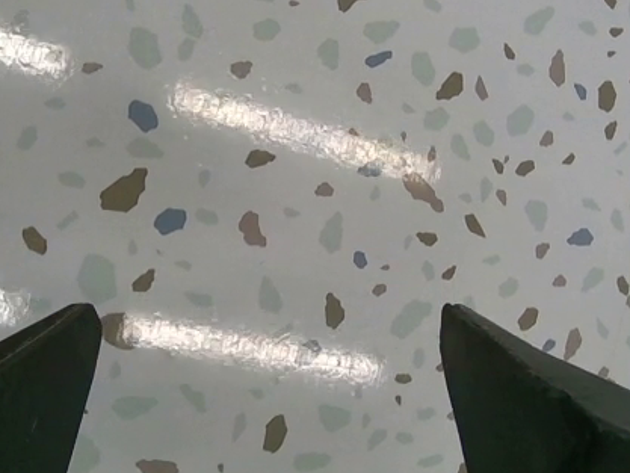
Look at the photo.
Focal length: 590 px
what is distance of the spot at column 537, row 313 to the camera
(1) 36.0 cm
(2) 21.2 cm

1

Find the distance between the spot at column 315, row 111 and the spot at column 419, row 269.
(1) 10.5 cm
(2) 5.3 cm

1

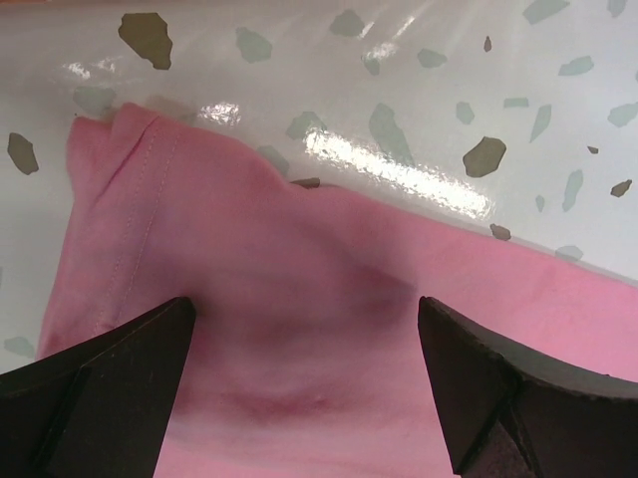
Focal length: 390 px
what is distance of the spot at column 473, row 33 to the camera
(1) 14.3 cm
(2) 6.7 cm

1

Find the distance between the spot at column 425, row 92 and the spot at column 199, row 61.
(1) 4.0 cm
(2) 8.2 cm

2

